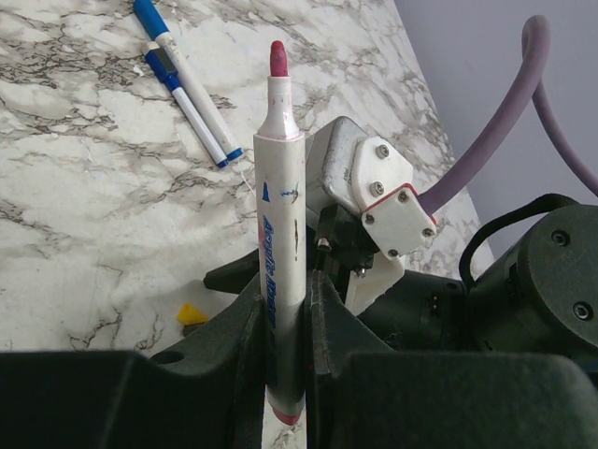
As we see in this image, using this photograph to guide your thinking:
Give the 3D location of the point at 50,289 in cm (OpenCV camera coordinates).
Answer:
(-13.6, 3.6, 22.4)

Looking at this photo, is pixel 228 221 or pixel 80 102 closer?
pixel 80 102

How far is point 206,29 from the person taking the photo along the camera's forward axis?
1.262 feet

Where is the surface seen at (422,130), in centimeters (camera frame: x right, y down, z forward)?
(21.9, -16.5, 70.8)

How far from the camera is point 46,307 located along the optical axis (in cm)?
21.9

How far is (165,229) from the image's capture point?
286 millimetres

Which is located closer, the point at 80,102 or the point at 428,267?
the point at 80,102

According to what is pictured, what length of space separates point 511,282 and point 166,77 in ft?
0.931

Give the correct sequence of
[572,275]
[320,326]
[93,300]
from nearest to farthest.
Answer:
[320,326] → [572,275] → [93,300]

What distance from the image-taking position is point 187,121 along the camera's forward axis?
332 mm

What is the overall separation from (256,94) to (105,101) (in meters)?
0.161

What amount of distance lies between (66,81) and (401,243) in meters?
0.246

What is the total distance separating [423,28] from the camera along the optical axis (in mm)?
840

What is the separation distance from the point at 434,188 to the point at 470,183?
2.403ft

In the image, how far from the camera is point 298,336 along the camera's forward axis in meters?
0.112

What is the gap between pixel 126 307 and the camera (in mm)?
250

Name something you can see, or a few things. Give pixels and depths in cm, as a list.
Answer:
- red-tipped marker pen (280, 187): 9.6 cm

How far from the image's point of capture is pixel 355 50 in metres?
0.614
